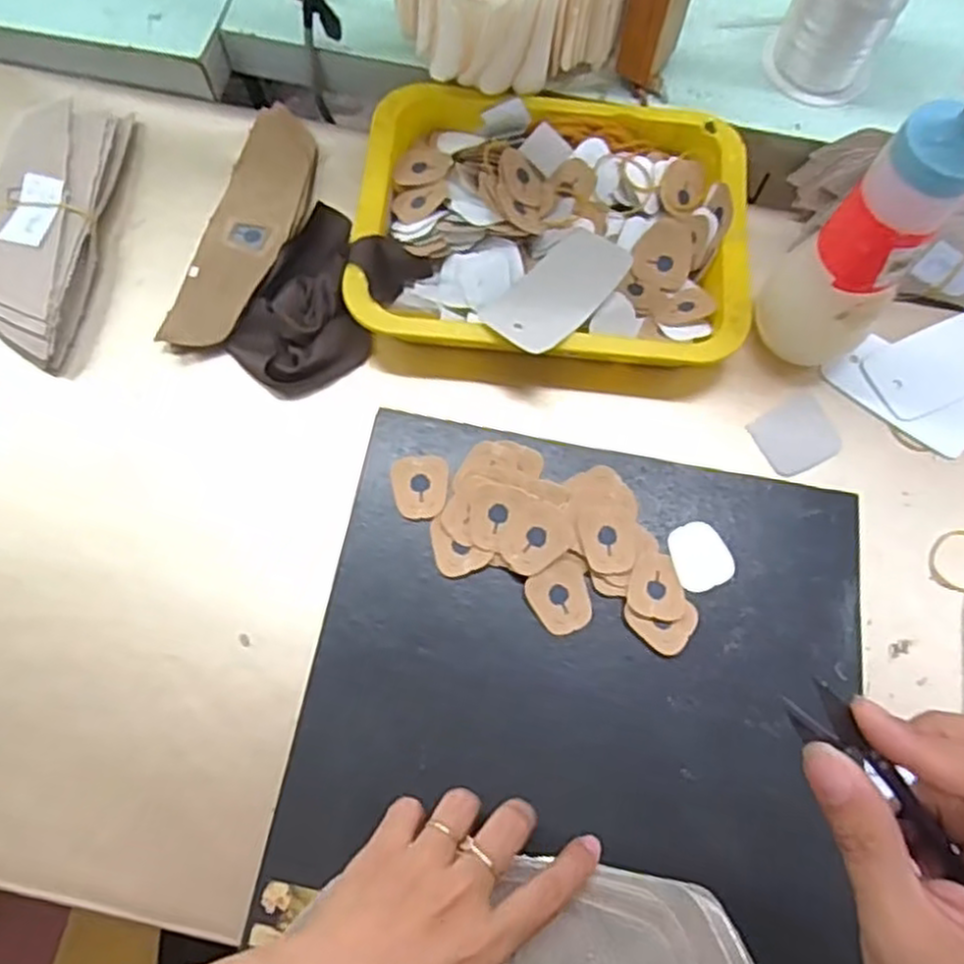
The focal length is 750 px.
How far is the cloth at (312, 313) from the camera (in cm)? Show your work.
Endpoints: (380, 235), (268, 390)
Actual size ≈ 12.6 cm
Size in pixels = √((380 − 268)² + (390 − 235)²) = 191 px
Depth = focal length × actual size ÷ size in pixels = 750 × 12.6 ÷ 191 = 49.5 cm
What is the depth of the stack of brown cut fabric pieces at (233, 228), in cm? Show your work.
Endpoints: (295, 115), (187, 348)
Actual size ≈ 17.7 cm
Size in pixels = √((295 − 187)² + (348 − 115)²) = 257 px
Depth = focal length × actual size ÷ size in pixels = 750 × 17.7 ÷ 257 = 51.7 cm
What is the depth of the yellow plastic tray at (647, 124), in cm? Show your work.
Endpoints: (355, 213), (750, 254)
Actual size ≈ 27.0 cm
Size in pixels = √((750 − 355)² + (254 − 213)²) = 397 px
Depth = focal length × actual size ÷ size in pixels = 750 × 27.0 ÷ 397 = 51.0 cm
